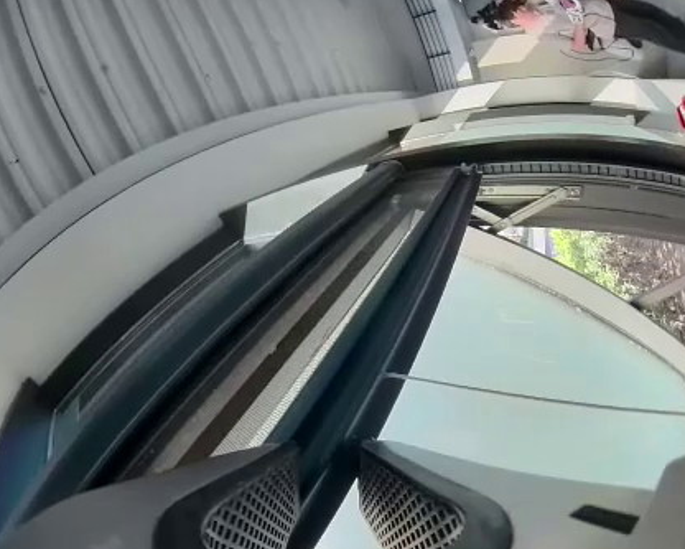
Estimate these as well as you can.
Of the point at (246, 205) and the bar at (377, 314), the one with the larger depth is the point at (246, 205).
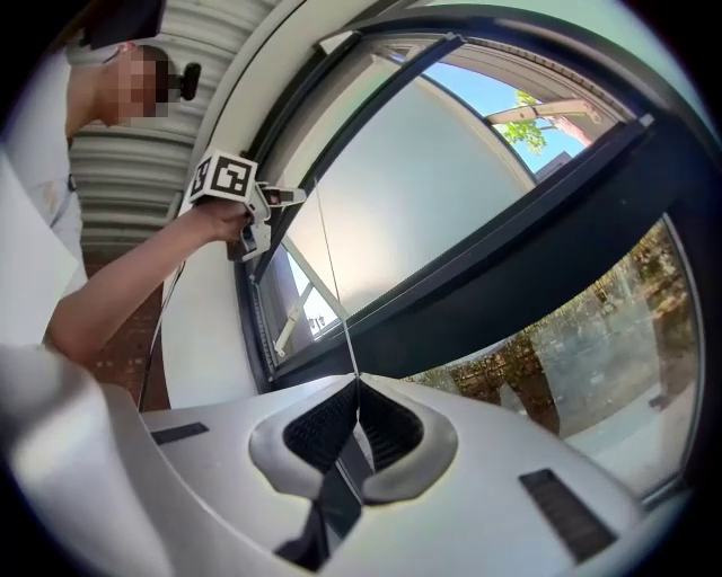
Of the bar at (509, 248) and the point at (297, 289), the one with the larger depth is the point at (297, 289).
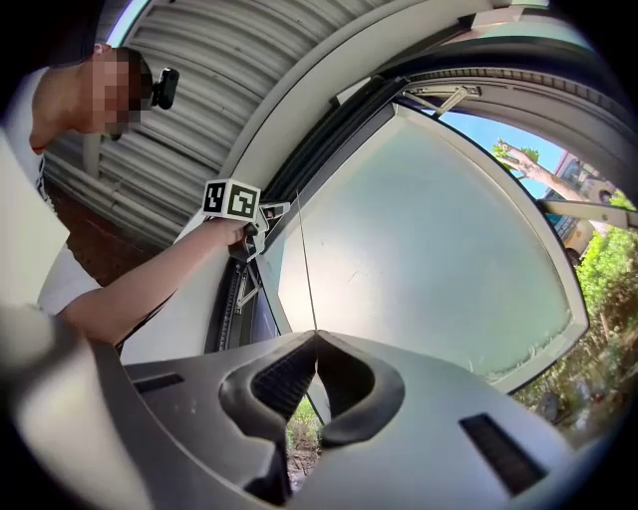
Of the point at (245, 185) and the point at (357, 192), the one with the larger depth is the point at (357, 192).
